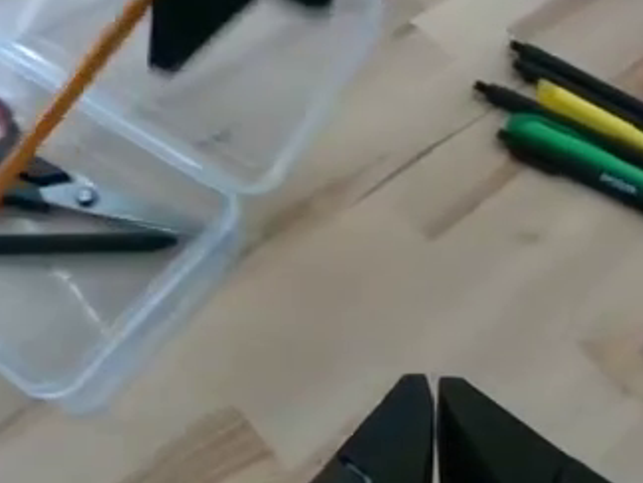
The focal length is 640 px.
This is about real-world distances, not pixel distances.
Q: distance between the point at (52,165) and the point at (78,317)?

Around 3.6 inches

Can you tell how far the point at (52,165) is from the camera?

Around 14.1 inches

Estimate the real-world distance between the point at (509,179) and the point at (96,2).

Around 11.2 inches

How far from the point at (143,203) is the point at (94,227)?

Around 1.1 inches

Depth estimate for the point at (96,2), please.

Around 17.1 inches

